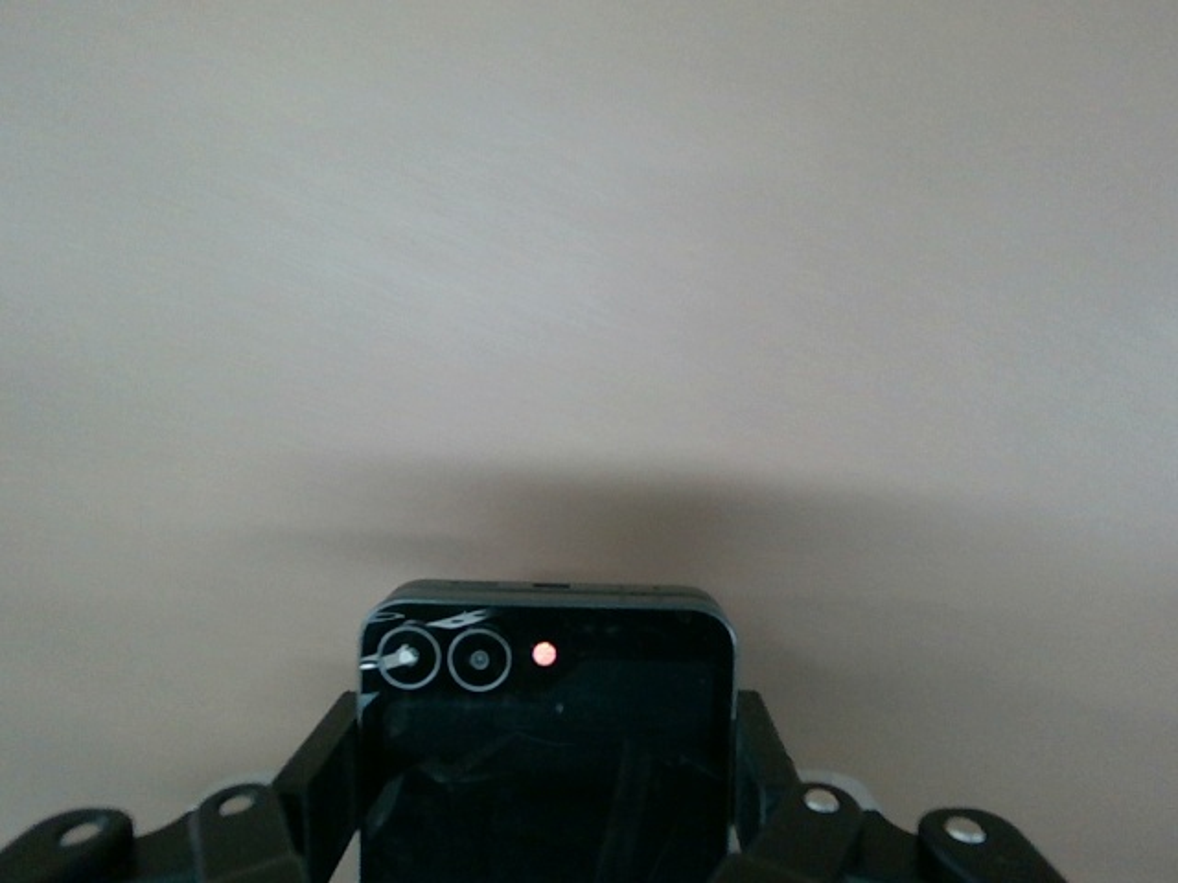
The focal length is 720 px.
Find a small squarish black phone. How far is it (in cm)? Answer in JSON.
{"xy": [545, 722], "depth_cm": 13.3}
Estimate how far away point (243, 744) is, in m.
0.220
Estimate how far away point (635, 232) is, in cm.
20.5
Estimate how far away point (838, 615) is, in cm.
21.7
